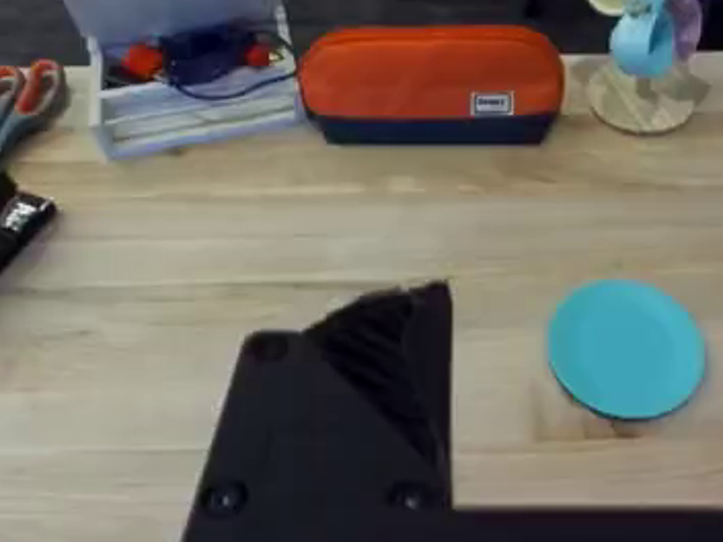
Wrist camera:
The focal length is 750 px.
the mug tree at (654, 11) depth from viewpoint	57 centimetres
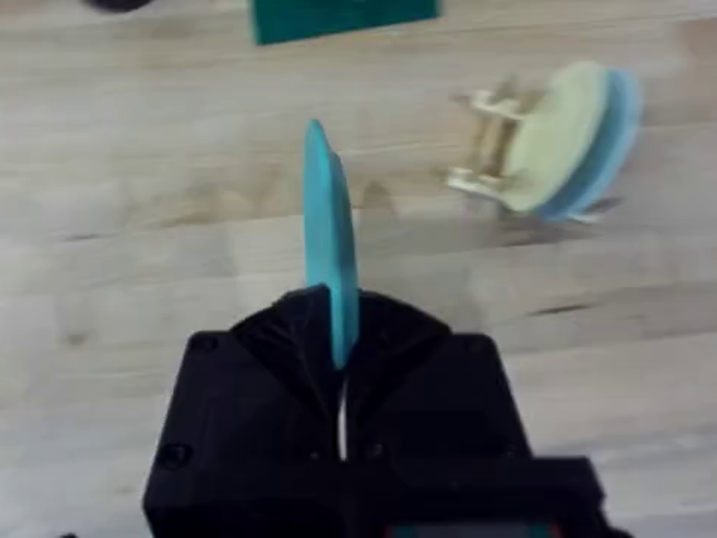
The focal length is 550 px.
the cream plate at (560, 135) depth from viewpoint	39 centimetres
